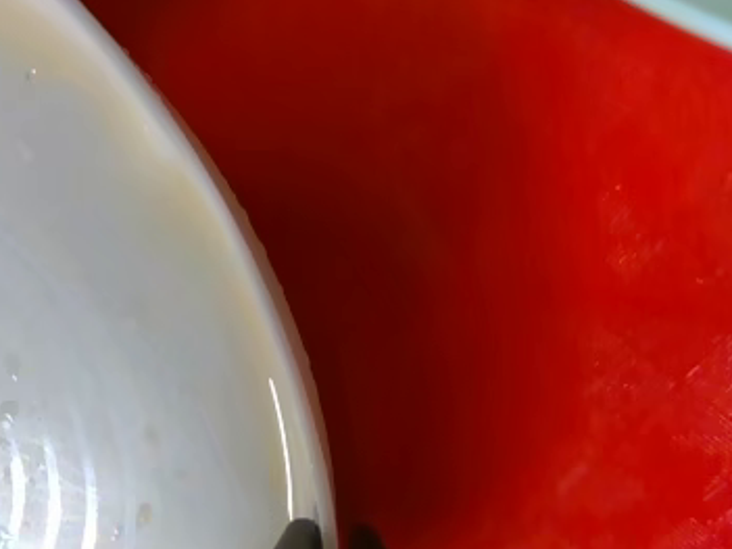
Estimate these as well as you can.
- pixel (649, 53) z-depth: 8 cm
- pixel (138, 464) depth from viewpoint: 11 cm
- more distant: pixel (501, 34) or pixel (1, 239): pixel (1, 239)
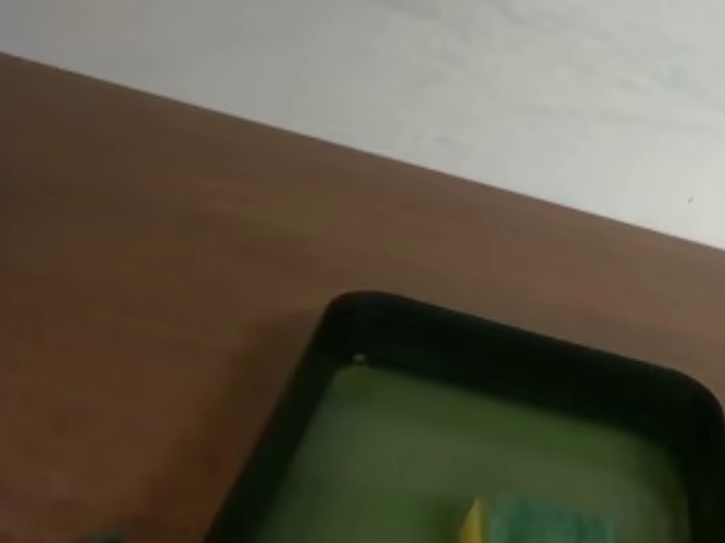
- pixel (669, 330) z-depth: 49 cm
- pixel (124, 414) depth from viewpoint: 36 cm
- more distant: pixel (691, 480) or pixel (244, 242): pixel (244, 242)
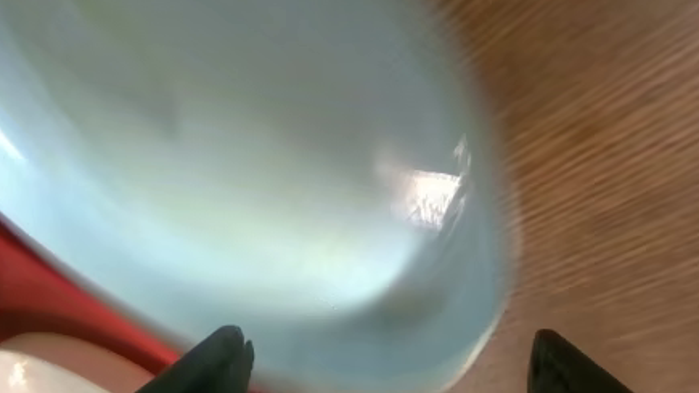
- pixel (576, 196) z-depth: 13 cm
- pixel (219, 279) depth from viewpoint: 20 cm
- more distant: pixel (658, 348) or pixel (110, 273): pixel (110, 273)
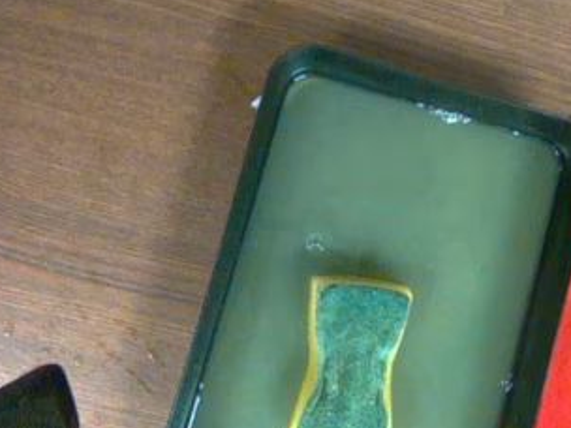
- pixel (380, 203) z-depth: 36 cm
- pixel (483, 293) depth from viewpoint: 36 cm
